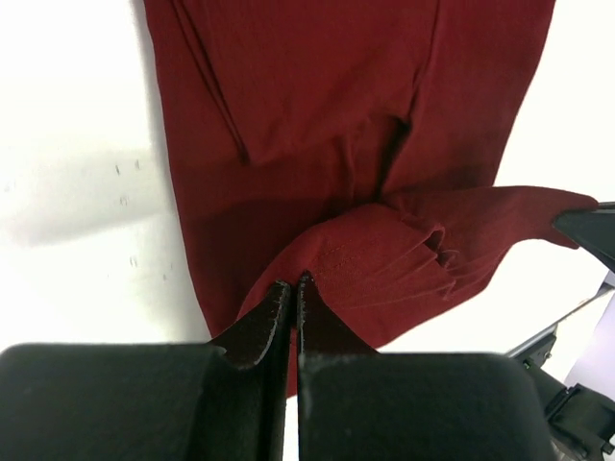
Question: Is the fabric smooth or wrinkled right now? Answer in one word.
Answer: Wrinkled

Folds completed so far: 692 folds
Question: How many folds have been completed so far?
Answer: So far, 692 folds have been completed.

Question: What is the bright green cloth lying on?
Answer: The cloth is dark red, not green.

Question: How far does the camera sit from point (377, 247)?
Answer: 6.8 inches

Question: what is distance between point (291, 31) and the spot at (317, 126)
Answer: 1.7 inches

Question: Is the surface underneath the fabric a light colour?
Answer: Yes, the surface underneath is white.

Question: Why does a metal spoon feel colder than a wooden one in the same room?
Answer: Metal conducts heat away from your hand faster than wood does.

